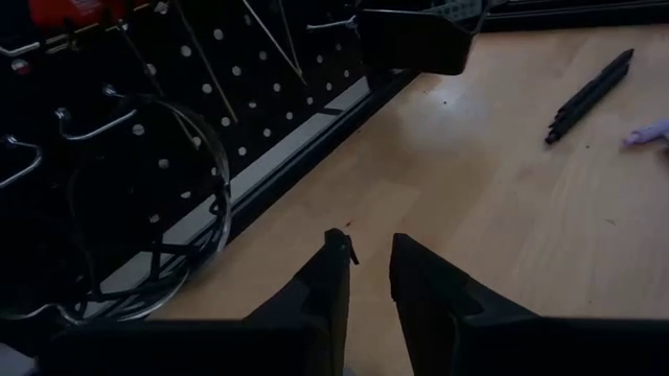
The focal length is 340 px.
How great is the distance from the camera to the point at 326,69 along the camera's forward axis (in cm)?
37.2

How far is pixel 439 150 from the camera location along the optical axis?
1.071 feet

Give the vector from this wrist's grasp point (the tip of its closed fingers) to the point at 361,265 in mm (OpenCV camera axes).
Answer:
(8, 36, 140)

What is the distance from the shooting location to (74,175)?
232 mm

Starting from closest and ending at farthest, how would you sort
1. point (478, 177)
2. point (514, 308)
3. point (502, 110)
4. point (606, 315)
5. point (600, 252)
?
point (514, 308) < point (606, 315) < point (600, 252) < point (478, 177) < point (502, 110)

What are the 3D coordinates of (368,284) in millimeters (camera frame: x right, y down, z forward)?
(22, 65, 235)

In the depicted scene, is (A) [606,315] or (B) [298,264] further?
(B) [298,264]

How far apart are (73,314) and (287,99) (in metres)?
0.254

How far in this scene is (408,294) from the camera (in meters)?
0.085

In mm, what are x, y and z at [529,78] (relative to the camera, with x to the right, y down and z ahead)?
(216, -126, 377)

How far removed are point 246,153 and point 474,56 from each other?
0.340 metres

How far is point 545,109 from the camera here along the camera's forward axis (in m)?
0.328

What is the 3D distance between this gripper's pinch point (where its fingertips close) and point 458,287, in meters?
0.044

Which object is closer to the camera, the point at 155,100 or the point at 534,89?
the point at 155,100

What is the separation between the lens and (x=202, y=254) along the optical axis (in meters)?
0.285

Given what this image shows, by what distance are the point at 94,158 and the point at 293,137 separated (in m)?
0.179

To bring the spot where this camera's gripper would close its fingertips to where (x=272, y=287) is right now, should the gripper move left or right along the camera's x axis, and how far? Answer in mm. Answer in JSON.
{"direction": "left", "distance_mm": 60}

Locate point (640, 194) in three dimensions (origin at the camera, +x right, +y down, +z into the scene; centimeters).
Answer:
(20.5, 0.3, 22.6)

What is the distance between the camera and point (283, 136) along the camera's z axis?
0.353 metres

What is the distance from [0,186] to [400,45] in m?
0.302

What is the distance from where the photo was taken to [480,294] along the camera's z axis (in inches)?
2.61

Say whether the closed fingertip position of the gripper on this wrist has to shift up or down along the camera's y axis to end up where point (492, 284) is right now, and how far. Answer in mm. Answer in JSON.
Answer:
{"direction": "down", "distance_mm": 39}

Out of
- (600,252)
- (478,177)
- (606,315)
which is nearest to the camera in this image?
(606,315)

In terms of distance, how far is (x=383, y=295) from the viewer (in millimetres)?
227

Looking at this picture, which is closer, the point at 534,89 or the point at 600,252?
the point at 600,252

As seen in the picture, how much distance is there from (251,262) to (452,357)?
0.800 ft

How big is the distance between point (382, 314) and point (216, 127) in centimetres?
20.8
